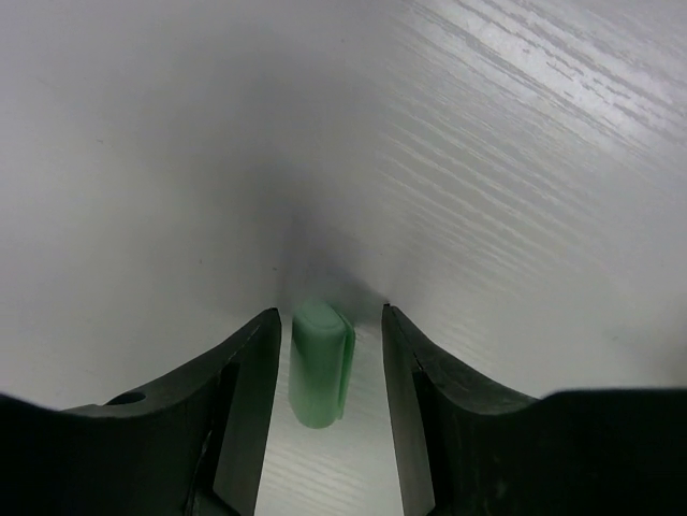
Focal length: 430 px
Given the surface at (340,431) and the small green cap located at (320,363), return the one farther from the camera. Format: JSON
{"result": "surface at (340,431)"}
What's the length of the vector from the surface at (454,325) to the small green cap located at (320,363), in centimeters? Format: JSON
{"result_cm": 4.9}
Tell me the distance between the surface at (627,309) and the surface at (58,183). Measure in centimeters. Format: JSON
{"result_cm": 19.7}
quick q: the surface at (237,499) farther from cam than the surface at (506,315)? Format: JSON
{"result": false}
